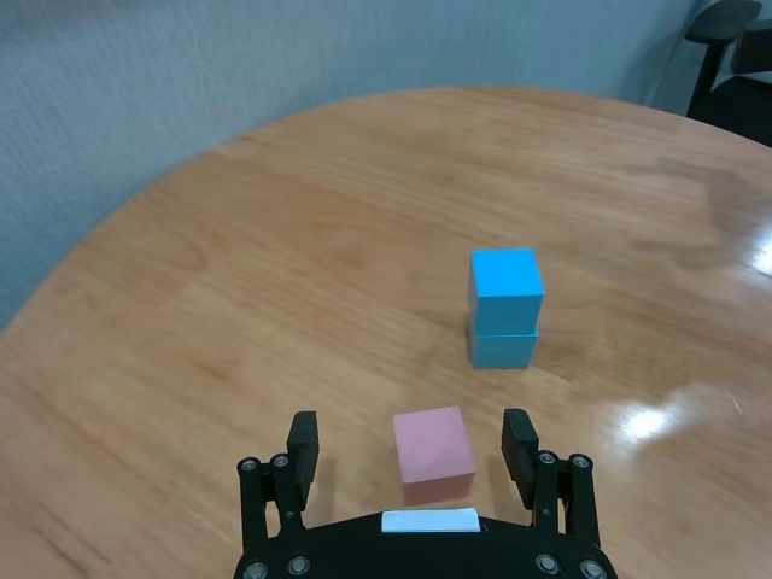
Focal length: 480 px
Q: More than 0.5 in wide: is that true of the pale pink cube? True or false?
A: true
